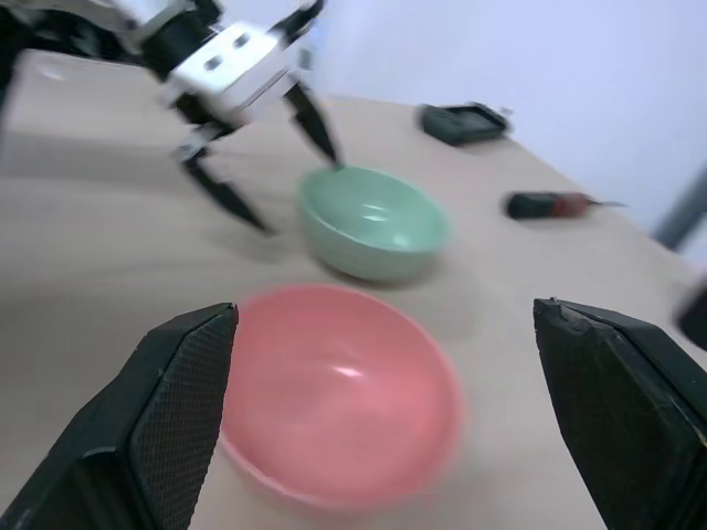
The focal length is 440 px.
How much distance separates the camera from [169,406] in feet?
0.212

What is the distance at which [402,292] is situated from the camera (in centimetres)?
37.0

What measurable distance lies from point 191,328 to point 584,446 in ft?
0.243

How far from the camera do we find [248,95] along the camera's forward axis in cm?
24.5

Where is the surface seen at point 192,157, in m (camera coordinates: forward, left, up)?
(0.279, 0.100, 0.069)

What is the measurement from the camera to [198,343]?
0.077m

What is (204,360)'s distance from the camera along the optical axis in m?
0.080

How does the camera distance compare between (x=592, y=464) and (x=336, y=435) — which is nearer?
(x=592, y=464)

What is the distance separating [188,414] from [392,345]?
0.736ft

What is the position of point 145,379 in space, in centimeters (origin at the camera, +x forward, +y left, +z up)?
(6.5, 3.0, -1.7)

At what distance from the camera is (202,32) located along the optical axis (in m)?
0.254

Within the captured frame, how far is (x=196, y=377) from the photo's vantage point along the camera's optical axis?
75mm

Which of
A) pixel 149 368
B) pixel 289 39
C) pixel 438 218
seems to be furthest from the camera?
pixel 438 218

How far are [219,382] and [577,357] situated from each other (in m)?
0.070

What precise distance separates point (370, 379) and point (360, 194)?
18.7 cm

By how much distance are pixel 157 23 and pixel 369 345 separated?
233 millimetres

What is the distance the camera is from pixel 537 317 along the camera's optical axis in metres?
0.100

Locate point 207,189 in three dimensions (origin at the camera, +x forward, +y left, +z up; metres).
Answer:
(0.296, 0.096, 0.051)

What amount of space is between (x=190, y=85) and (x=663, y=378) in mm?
256

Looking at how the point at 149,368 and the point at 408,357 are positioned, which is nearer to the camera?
the point at 149,368

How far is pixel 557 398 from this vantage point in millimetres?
89

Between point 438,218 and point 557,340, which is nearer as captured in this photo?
point 557,340

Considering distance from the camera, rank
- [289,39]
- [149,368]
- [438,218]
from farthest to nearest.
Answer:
1. [438,218]
2. [289,39]
3. [149,368]
